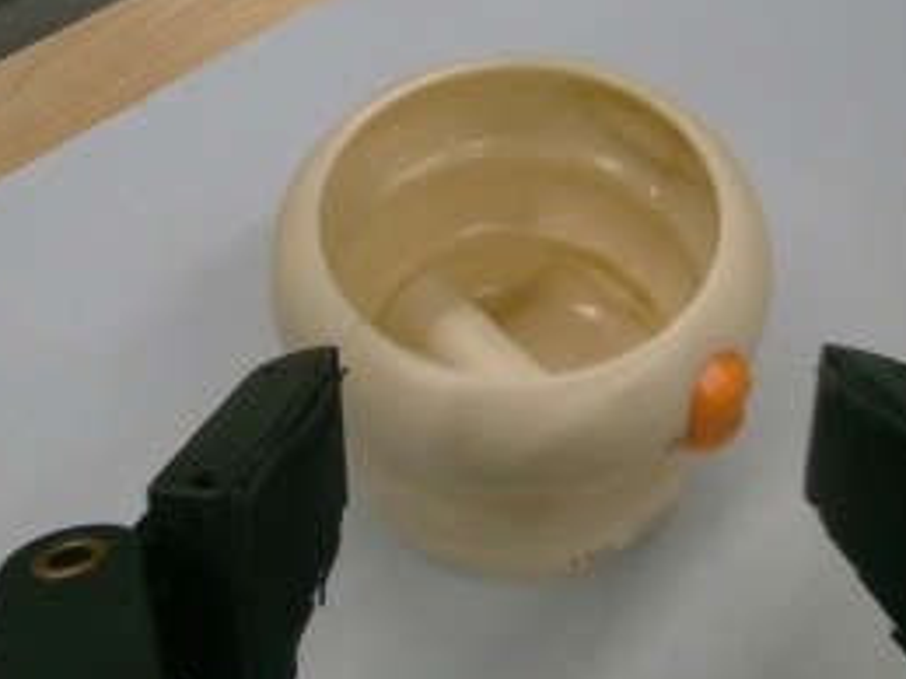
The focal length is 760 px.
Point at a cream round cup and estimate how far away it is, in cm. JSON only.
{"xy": [519, 264], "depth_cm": 22.5}
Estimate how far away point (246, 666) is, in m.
0.070
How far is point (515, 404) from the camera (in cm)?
12.8
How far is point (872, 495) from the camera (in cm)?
8.4
